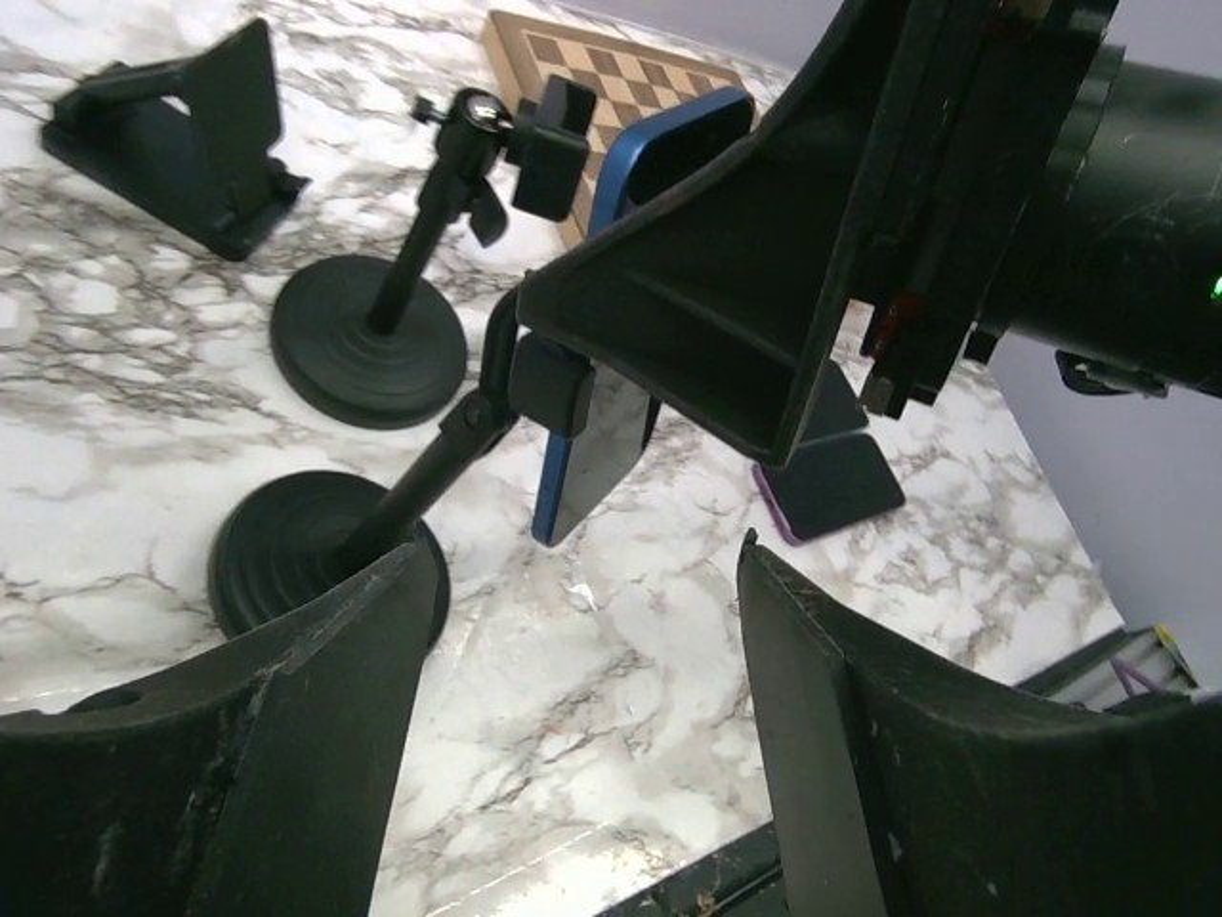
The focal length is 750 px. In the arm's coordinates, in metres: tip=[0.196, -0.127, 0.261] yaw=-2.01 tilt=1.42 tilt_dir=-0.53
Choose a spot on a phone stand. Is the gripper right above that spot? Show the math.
Phone stand: at (325, 554)
Going straight down, the gripper lands at: (321, 749)
Offset right in the picture ≈ -0.018 m
Offset up in the picture ≈ 0.087 m
Picture right, in the arm's axes = (cos(yaw), sin(yaw)) = (cos(-2.01), sin(-2.01)) = (-0.425, -0.905)
Picture up, in the arm's axes = (-sin(yaw), cos(yaw)) = (0.905, -0.425)
Move = offset right × picture right + offset up × picture up = -0.018 × (-0.425, -0.905) + 0.087 × (0.905, -0.425) = (0.086, -0.021) m
Target = tip + move = (0.196, -0.127) + (0.086, -0.021) = (0.282, -0.148) m
Distance to move = √(0.086² + (-0.021)²) = 0.089 m
Lined up (within 0.02 m)? 0.089 ≥ 0.02, so no
